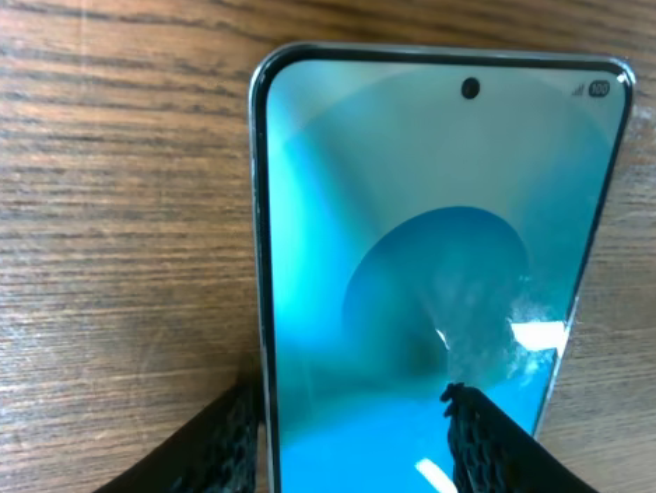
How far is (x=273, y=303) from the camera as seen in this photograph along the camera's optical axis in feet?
0.263

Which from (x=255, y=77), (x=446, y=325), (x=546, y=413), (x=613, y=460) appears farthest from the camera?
(x=613, y=460)

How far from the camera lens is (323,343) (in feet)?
0.280

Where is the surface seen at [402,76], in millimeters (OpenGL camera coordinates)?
(11, 26, -68)

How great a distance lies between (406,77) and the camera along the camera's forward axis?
0.068 meters

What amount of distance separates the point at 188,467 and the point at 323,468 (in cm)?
4.5

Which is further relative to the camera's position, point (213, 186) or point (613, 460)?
point (613, 460)

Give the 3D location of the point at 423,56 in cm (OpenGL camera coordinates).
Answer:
(1.5, 2.9, -6.8)

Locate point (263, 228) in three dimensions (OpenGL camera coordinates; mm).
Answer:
(-10, 3, -75)

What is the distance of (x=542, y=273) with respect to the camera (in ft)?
0.299

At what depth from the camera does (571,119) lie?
77 millimetres

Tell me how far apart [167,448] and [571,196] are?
82 millimetres

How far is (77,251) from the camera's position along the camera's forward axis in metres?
0.077

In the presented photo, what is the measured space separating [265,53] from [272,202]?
2.3 centimetres

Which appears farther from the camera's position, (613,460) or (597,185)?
(613,460)

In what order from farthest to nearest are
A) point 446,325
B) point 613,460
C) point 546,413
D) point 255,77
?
point 613,460, point 546,413, point 446,325, point 255,77

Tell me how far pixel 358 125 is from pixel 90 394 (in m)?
0.070

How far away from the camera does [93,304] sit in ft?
0.265

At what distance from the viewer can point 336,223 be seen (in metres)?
0.076

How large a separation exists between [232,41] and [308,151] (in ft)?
0.065

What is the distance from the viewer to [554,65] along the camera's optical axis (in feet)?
0.240

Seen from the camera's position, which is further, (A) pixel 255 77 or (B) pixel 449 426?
(B) pixel 449 426

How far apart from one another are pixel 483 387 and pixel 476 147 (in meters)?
0.056
